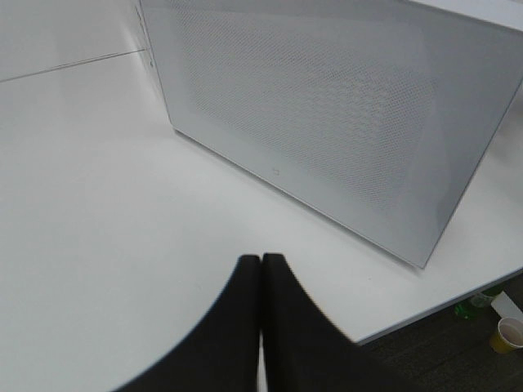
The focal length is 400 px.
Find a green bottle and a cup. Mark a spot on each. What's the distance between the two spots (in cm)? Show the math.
Green bottle: pixel (478, 306), depth ≈ 113.7 cm
Cup: pixel (507, 338), depth ≈ 108.9 cm
Gap in the image plane ≈ 8.9 cm
Depth gap = 113.7 - 108.9 = 4.8 cm
Distance = √(gap in the image plane² + depth gap²) = √(8.9² + 4.8²) = 10.1 cm
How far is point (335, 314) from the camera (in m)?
0.370
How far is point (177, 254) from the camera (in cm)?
41.8
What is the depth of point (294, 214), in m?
0.447
